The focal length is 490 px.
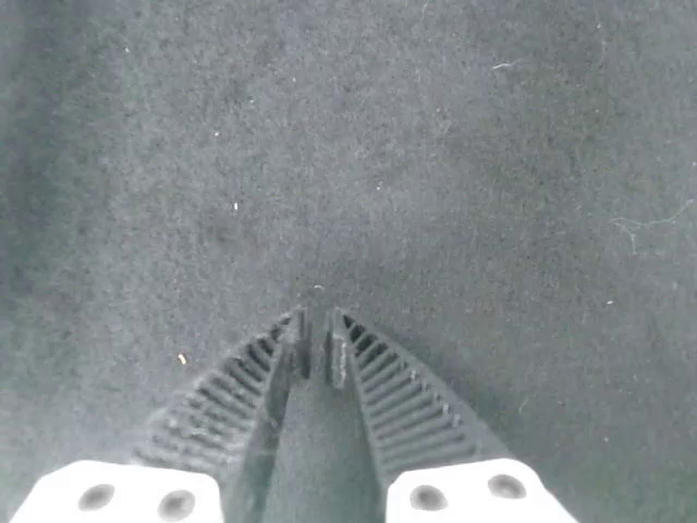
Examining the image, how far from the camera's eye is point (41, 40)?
0.14 meters

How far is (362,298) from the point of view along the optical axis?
138mm

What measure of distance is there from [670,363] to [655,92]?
0.08 m

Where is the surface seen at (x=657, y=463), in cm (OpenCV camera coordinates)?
(9.3, 6.1, 14.5)

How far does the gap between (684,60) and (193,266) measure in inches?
6.37

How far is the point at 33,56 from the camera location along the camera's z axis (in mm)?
142

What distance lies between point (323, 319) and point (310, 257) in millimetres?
18

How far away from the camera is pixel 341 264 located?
138 millimetres

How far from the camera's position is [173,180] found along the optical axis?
136 mm

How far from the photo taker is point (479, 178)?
147 mm

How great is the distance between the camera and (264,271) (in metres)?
0.14

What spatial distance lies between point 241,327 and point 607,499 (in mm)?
114

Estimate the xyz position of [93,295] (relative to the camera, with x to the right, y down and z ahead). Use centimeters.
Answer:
(-6.6, 1.1, 13.2)

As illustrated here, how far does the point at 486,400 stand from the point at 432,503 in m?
0.07

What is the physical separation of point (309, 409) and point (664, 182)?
12.6cm

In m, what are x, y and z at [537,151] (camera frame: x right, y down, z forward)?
(0.059, -0.031, 0.149)

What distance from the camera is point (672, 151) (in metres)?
0.15

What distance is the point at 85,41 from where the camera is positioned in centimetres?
14.3
